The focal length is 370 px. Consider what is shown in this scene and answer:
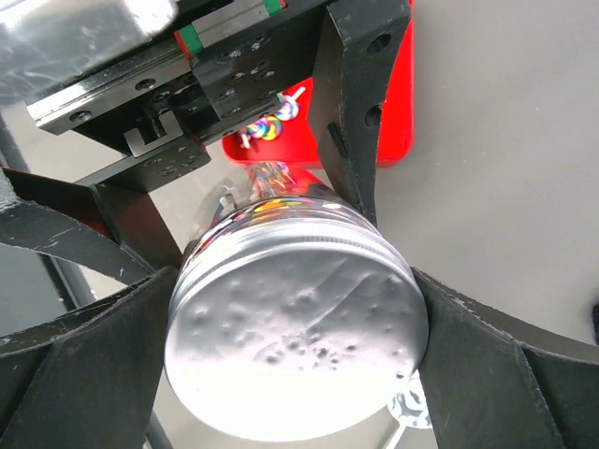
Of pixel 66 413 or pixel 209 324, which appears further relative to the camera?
pixel 209 324

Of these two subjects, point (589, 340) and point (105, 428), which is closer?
point (105, 428)

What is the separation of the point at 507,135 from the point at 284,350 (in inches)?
14.53

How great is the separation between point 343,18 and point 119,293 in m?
0.10

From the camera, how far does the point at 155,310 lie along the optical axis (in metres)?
0.12

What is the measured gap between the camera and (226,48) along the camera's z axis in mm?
96

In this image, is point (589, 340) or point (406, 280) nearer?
point (406, 280)

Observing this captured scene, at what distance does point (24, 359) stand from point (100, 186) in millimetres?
86

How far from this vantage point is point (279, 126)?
1.306 ft

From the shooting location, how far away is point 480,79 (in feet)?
1.25

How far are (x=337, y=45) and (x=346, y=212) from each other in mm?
54

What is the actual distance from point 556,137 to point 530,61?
83 millimetres

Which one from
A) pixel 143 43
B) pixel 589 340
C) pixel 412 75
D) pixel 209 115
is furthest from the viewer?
pixel 589 340

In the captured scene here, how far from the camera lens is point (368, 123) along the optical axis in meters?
0.14

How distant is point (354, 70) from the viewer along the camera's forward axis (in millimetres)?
110

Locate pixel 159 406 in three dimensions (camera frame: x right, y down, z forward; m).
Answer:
(-0.167, 0.214, 0.435)

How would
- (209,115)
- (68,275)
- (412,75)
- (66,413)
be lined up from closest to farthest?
(66,413) → (209,115) → (412,75) → (68,275)

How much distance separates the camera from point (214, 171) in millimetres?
418

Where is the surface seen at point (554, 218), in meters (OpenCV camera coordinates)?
(0.262, -0.009, 0.373)

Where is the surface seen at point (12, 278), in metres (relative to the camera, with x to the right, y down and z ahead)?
(-0.357, 0.063, 0.452)

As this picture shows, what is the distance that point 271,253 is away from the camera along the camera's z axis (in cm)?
10.1

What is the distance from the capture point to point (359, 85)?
4.63 inches

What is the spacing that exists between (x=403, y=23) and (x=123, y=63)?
78 millimetres
